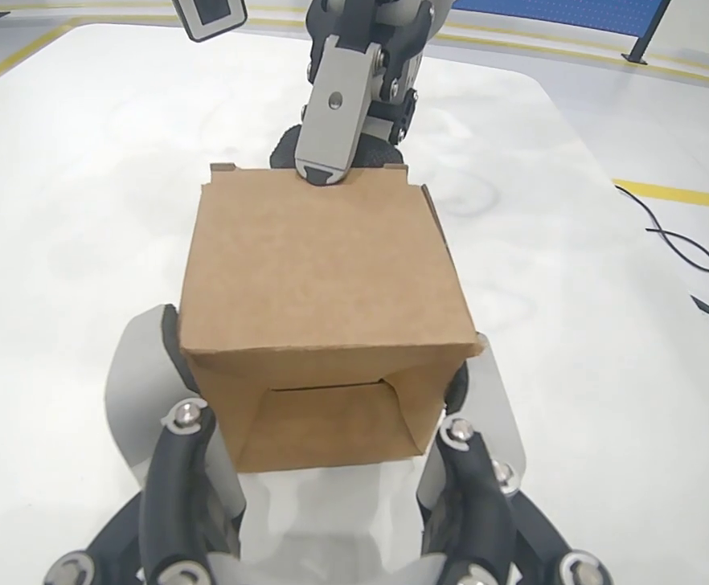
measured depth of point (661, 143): 75.7 inches
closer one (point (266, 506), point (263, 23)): Point (266, 506)
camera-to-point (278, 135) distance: 13.3 inches
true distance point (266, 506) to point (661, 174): 84.5 inches
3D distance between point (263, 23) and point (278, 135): 111.5 inches
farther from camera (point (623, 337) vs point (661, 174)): Point (661, 174)
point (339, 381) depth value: 4.2 inches
